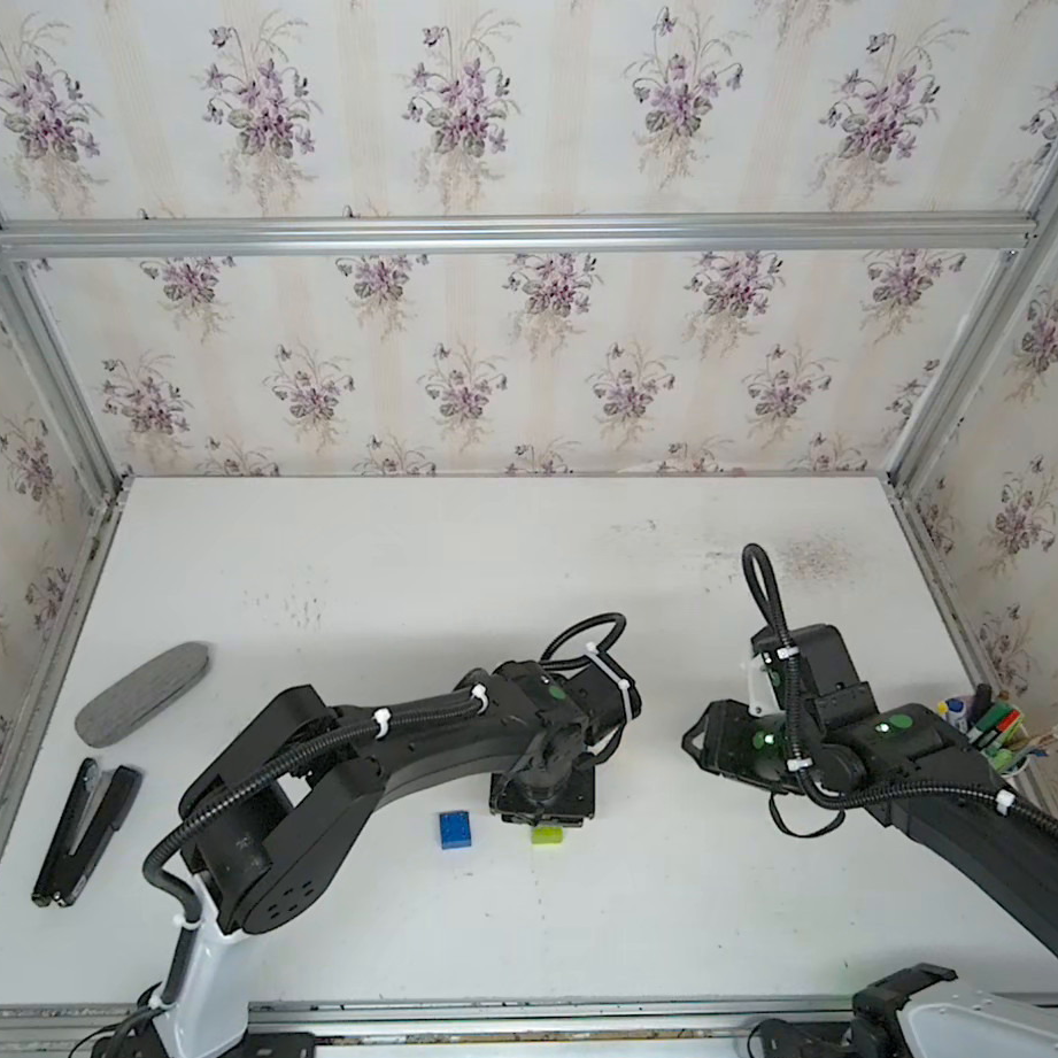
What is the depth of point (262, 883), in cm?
48.8
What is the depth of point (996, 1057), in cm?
56.2
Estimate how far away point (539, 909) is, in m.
0.841
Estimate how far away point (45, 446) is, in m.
1.099
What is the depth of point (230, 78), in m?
0.858
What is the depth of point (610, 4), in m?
0.824
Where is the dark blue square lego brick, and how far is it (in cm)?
(455, 824), 87.7 cm
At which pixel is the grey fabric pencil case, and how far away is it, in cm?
(134, 692), 95.2 cm
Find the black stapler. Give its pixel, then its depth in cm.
(103, 794), 88.7 cm
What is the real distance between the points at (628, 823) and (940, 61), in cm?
85.0
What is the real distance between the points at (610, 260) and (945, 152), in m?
0.377
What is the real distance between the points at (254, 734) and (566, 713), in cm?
25.2
